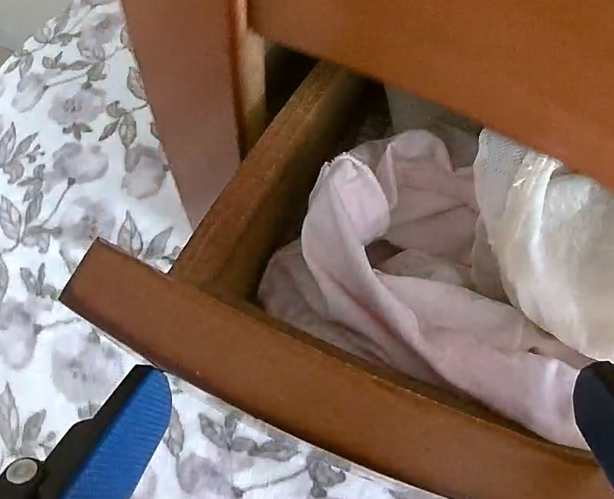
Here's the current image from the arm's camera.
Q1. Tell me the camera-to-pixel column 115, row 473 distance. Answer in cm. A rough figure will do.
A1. 8 centimeters

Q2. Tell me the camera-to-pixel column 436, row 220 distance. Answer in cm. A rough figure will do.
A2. 15 centimeters

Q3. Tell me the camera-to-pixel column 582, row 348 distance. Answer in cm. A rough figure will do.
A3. 11 centimeters

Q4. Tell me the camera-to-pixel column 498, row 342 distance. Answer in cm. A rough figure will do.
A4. 12 centimeters

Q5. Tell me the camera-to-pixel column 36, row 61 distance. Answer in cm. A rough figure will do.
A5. 49 centimeters

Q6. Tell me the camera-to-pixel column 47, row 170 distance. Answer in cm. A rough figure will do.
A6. 42 centimeters

